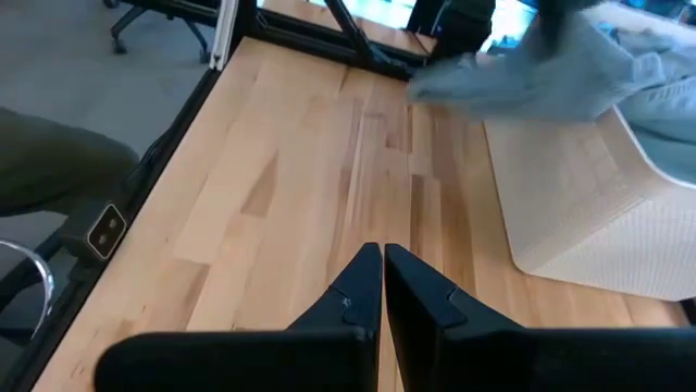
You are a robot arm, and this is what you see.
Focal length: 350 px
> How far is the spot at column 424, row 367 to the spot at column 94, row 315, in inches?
14 inches.
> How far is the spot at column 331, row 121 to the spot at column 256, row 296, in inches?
12 inches.
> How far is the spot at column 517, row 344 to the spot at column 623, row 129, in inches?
15 inches.
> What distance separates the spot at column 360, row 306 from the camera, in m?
0.07 meters.
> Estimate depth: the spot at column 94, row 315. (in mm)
321 millimeters.
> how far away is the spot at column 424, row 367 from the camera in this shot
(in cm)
7 centimeters.
